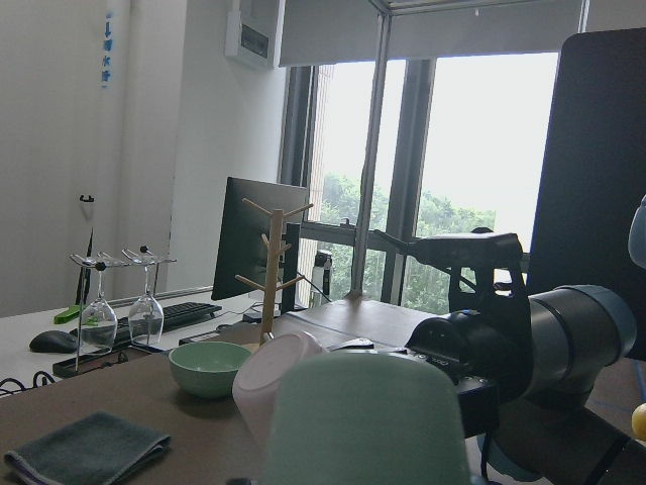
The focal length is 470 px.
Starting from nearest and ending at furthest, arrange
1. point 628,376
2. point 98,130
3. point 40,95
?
point 628,376 → point 40,95 → point 98,130

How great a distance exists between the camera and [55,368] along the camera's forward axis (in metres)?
0.981

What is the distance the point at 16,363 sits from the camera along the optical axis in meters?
1.003

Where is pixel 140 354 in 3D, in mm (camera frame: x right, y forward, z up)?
(-427, 1098, -255)

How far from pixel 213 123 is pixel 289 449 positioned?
270.7cm

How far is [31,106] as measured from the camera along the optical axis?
7.805 feet

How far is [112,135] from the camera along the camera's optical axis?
8.393 ft

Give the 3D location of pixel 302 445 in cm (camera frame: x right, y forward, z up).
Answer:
(-0.5, 11.9, -5.1)

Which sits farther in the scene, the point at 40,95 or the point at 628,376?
the point at 40,95

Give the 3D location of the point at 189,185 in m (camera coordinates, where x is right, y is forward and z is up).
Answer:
(-0.732, 2.561, 0.326)

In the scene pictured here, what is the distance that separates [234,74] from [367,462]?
2879mm

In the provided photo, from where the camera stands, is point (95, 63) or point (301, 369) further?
point (95, 63)

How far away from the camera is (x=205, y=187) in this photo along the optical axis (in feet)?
8.767

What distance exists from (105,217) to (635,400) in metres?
2.543

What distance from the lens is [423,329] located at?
396 mm

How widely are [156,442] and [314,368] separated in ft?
1.674

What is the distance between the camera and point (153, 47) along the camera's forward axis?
8.043ft

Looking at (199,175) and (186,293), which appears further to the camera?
(199,175)

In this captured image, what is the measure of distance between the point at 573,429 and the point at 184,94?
2.403 metres

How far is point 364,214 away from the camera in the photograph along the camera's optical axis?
1.517 metres

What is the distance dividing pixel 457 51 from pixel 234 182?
75.62 inches

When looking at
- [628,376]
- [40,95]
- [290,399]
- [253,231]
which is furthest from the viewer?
[40,95]

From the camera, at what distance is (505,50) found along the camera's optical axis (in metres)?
2.471
